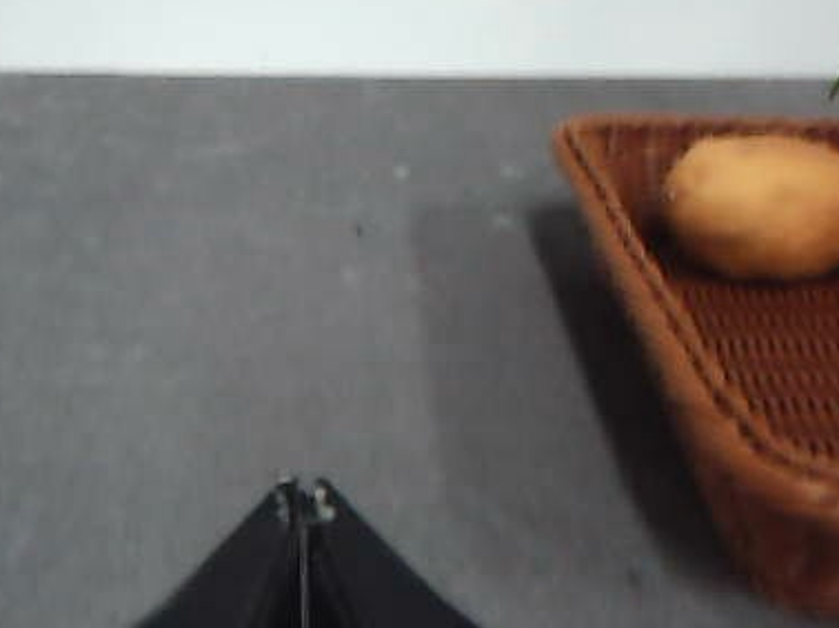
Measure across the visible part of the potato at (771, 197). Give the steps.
Actual size ~ 6.2 cm
Opposite edges: (771, 134), (771, 278)
Apparent size = 278 - 134 = 144 px
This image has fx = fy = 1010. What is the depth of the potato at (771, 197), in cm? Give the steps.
Depth = focal length * actual size / apparent size = 1010 * 6.2 / 144 = 43.5 cm
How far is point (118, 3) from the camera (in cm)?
70.4
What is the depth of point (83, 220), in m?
0.502
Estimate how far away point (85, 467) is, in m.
0.335
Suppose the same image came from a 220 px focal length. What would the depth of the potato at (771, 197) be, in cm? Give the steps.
Depth = focal length * actual size / apparent size = 220 * 6.2 / 144 = 9.5 cm
